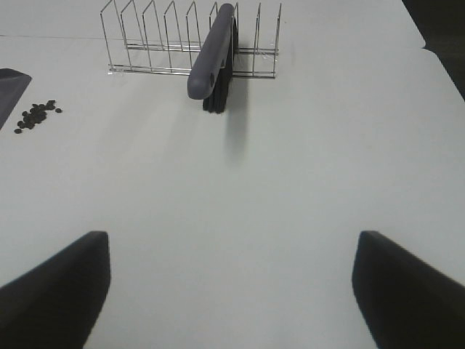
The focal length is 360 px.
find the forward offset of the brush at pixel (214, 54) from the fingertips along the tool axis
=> 0.380 m.
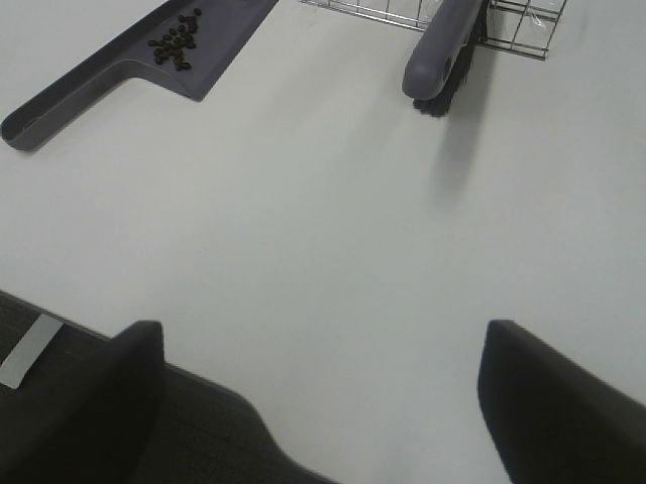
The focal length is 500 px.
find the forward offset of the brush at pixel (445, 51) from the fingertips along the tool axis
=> 0.272 m.
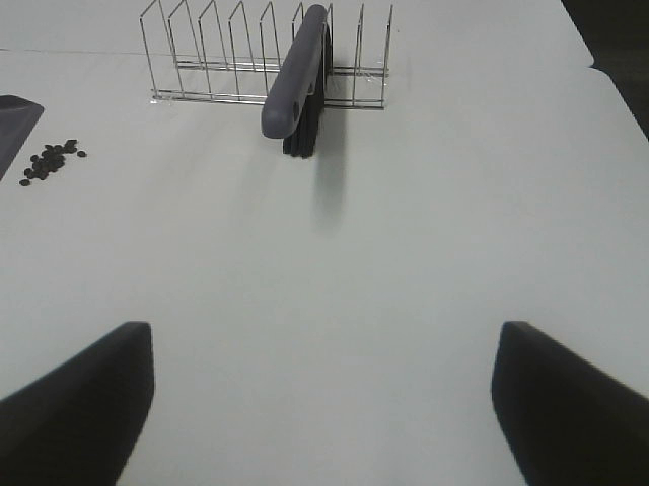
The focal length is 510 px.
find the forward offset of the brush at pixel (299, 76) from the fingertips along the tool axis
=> 0.378 m.
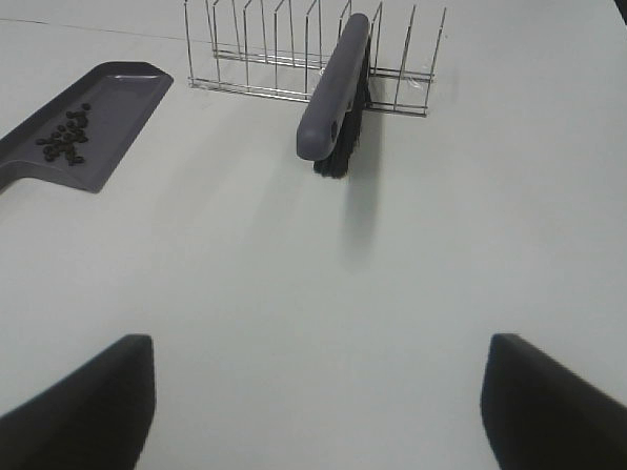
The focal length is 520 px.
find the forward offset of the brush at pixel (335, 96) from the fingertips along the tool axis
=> 0.326 m.
